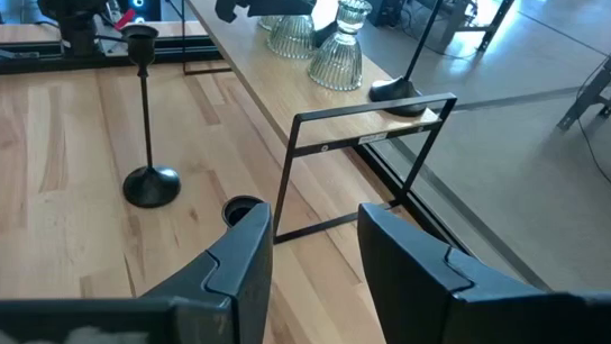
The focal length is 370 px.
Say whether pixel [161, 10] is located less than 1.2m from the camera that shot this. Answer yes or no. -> No.
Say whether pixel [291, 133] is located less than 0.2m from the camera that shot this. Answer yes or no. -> No.
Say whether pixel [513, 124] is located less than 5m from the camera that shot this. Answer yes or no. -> Yes.
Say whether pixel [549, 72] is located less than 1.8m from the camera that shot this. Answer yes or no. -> No.
